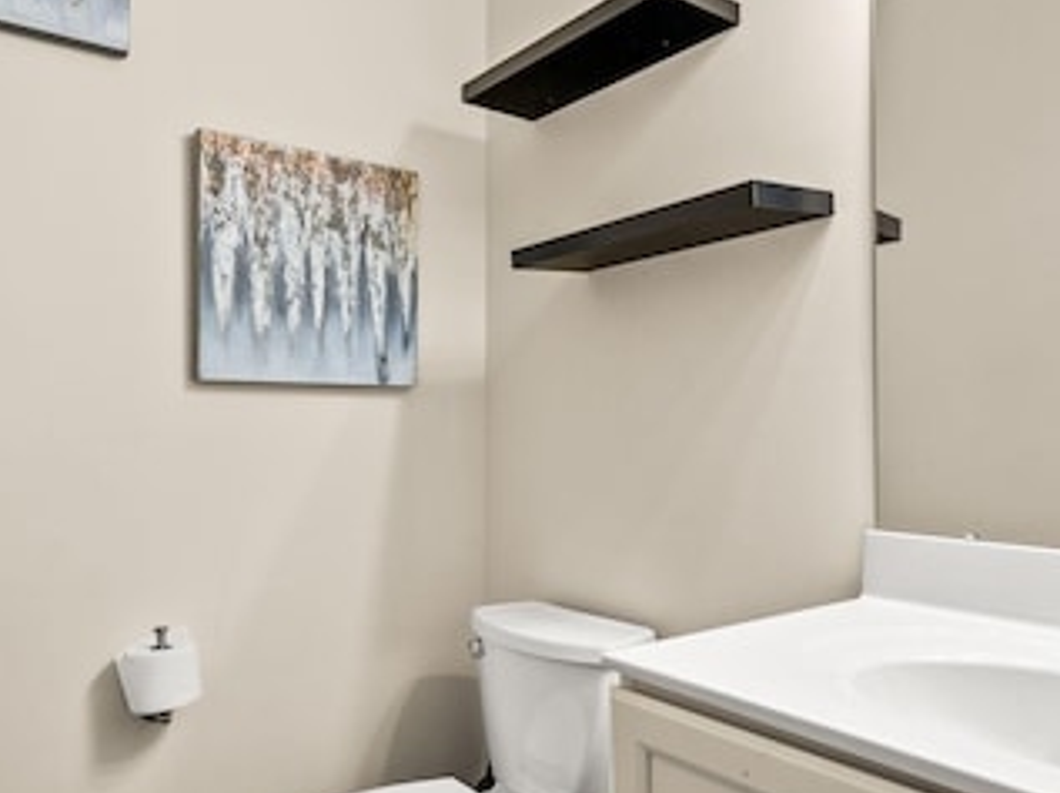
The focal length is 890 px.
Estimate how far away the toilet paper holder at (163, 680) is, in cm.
161.1
